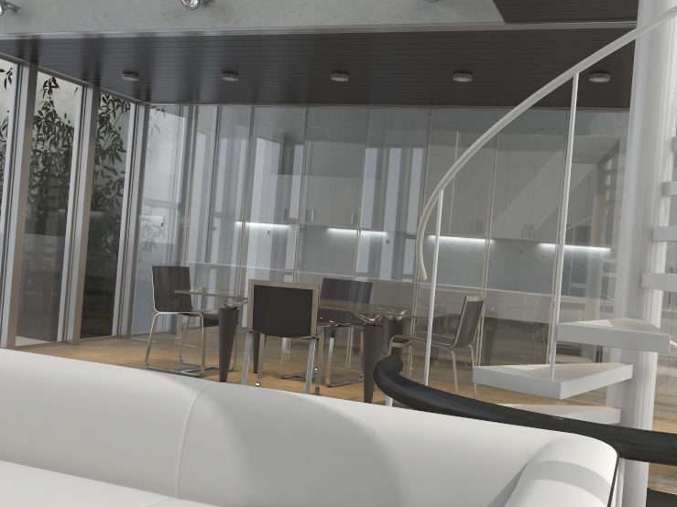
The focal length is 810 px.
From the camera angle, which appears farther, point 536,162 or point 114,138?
point 114,138

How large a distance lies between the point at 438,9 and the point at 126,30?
7.81ft

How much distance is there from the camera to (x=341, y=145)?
27.6 feet

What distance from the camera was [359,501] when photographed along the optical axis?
2344 mm

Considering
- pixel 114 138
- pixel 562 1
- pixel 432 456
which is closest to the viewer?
pixel 432 456

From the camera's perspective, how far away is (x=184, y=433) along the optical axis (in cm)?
258

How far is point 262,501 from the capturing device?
2.46m

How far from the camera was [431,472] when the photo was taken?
2.29m

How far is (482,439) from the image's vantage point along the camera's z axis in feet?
7.53

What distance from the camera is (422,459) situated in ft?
7.58

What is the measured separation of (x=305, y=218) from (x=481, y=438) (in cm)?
630

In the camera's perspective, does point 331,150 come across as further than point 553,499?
Yes

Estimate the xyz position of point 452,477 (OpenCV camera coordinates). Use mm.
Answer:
(318, 626, 2267)

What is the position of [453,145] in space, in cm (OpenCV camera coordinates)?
(113, -107, 796)

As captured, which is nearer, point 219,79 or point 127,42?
point 127,42

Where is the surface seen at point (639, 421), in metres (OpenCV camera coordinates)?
(1.30, 0.73, 3.49)

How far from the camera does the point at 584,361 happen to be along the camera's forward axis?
24.5 ft

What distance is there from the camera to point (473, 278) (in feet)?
25.8

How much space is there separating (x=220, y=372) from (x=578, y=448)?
5.09m

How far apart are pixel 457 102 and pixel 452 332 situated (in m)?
2.22

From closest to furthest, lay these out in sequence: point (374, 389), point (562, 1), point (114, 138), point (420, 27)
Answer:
point (562, 1) → point (420, 27) → point (374, 389) → point (114, 138)

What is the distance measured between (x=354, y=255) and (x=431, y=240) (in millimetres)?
837

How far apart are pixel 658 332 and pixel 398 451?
101cm
